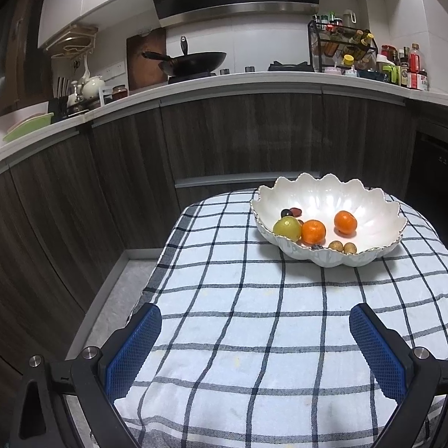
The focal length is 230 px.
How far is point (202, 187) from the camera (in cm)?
88.2
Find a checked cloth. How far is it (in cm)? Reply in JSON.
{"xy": [254, 375], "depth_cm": 21.6}
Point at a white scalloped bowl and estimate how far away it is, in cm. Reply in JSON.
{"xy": [323, 197], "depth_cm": 49.6}
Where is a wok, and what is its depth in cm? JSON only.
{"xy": [198, 63], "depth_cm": 74.5}
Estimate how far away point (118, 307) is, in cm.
86.6
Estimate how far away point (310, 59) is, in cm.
96.4
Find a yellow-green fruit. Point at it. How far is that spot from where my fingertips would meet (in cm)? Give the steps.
Where the fingertips would meet: pixel (254, 299), depth ≈ 13.1 cm
Yellow-green fruit: pixel (287, 227), depth ≈ 36.8 cm
Forward = object depth - fingertip depth = 36.8 - 13.1 = 23.7 cm
Right of the fingertips ≈ 5.4 cm
Down from the fingertips ≈ -5.5 cm
Straight-line distance = √(forward² + right² + down²) = √(23.7² + 5.4² + (-5.5)²) = 24.9 cm
